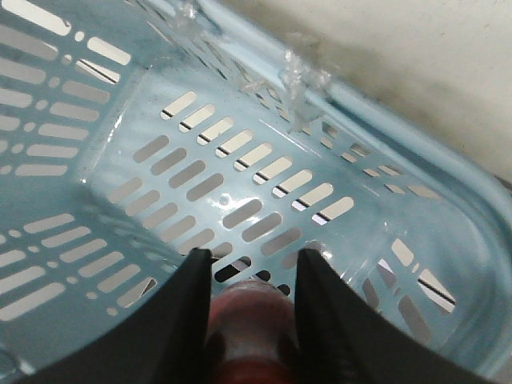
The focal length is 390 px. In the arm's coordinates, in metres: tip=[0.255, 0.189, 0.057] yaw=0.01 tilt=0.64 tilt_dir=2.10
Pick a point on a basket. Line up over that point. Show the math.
Basket: at (166, 132)
Spot straight below the gripper: (258, 278)
Offset right in the picture ≈ -0.135 m
Offset up in the picture ≈ 0.104 m
Picture right, in the arm's axes = (cos(yaw), sin(yaw)) = (cos(0.01), sin(0.01)) = (1.000, 0.010)
Picture up, in the arm's axes = (-sin(yaw), cos(yaw)) = (-0.010, 1.000)
Move = offset right * picture right + offset up * picture up = -0.135 * (1.000, 0.010) + 0.104 * (-0.010, 1.000) = (-0.136, 0.103) m
New position = tip + move = (0.255, 0.189) + (-0.136, 0.103) = (0.119, 0.292) m
Distance to move = sqrt((-0.136)^2 + 0.103^2) = 0.171 m
Lined up before moving (within 0.02 m)? 0.171 >= 0.02, so no
